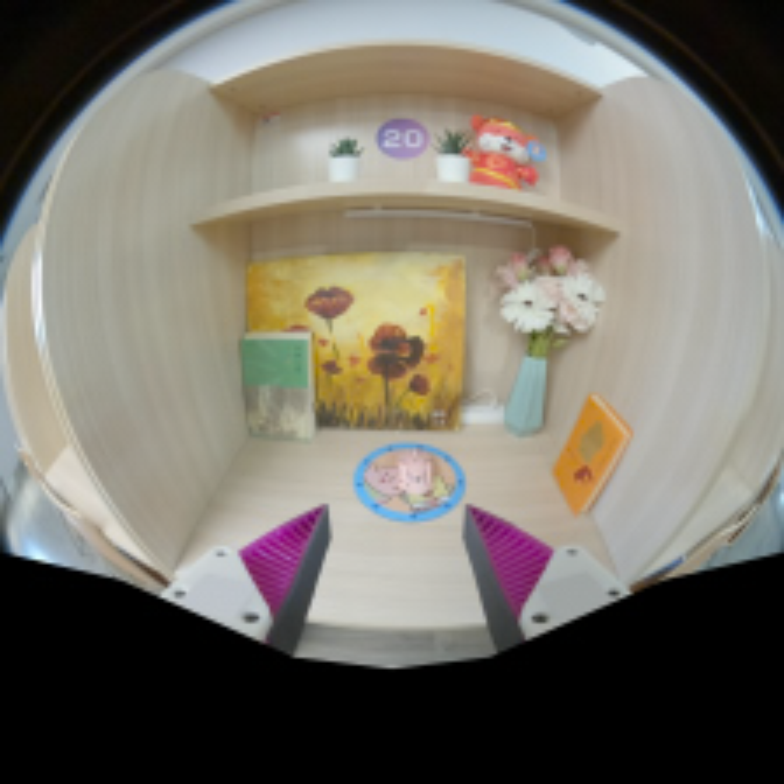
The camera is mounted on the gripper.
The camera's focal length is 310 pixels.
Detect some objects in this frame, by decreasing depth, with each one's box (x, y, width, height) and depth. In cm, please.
1. white power strip: [462, 402, 42, 22], 74.2 cm
2. green book: [242, 332, 73, 109], 65.5 cm
3. yellow flower painting: [245, 252, 221, 178], 64.4 cm
4. light blue vase: [504, 357, 42, 81], 63.7 cm
5. round blue placemat: [354, 441, 112, 84], 52.7 cm
6. purple round sign: [378, 119, 52, 39], 49.6 cm
7. pink and white flower bouquet: [497, 245, 109, 112], 48.8 cm
8. orange book: [553, 396, 81, 118], 43.6 cm
9. red plush toy: [466, 116, 80, 73], 43.0 cm
10. small potted plant: [329, 136, 31, 46], 37.9 cm
11. small potted plant: [434, 130, 38, 52], 36.6 cm

